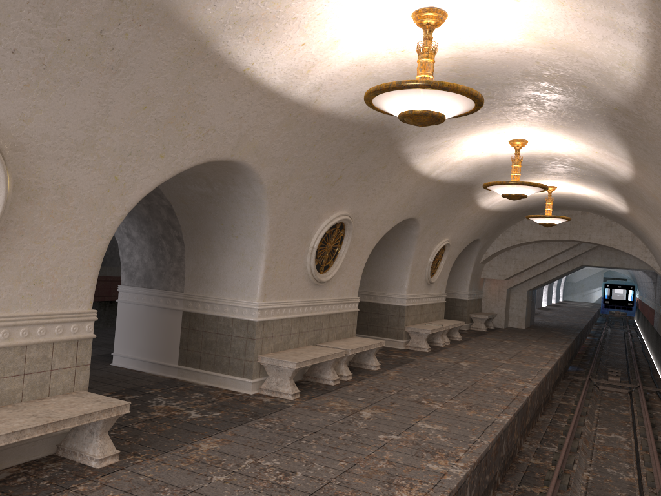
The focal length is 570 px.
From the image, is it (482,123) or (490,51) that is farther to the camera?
(482,123)

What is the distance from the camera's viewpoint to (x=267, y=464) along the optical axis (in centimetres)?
511

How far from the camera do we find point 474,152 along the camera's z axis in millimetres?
9753

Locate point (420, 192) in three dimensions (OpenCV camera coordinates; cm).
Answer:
(168, -104, 1067)

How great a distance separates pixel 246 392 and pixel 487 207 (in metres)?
9.04

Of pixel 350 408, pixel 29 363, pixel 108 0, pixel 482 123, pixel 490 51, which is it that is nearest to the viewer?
pixel 108 0

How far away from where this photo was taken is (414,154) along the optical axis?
29.2 ft

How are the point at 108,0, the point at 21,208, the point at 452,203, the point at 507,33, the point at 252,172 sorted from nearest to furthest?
the point at 108,0 < the point at 21,208 < the point at 507,33 < the point at 252,172 < the point at 452,203

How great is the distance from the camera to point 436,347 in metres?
13.8

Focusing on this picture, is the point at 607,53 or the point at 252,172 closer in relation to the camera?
the point at 607,53

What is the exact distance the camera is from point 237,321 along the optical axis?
7.81 m

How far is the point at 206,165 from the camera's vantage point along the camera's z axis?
6.63m

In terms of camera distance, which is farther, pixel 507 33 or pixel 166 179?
pixel 166 179

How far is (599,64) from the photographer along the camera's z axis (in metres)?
4.95

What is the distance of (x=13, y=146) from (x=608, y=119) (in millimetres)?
5982

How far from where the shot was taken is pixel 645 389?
15572mm

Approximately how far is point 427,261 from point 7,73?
11.1 meters

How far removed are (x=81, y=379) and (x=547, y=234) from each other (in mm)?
15700

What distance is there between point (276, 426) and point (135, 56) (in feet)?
13.2

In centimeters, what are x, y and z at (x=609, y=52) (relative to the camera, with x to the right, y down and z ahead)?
(222, -155, 454)

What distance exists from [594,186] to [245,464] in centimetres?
999

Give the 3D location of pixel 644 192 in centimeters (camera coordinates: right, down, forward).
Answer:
(508, -90, 927)

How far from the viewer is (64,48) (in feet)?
13.0
